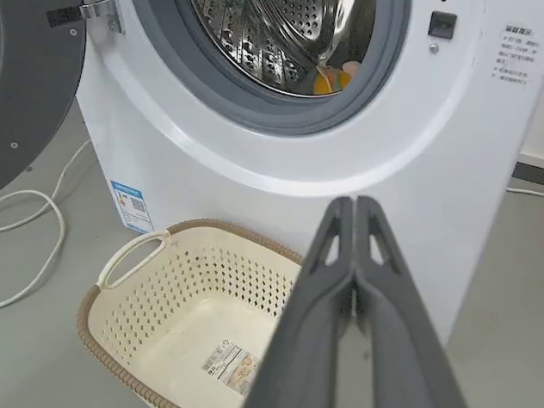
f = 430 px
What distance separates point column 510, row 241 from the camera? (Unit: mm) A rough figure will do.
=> 783
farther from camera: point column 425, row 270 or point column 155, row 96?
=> point column 155, row 96
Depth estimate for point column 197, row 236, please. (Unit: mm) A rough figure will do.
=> 665
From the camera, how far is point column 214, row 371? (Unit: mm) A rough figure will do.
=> 636
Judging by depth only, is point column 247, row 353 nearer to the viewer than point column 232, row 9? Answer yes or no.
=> yes
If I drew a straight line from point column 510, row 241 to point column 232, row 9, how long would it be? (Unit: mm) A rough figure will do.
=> 701
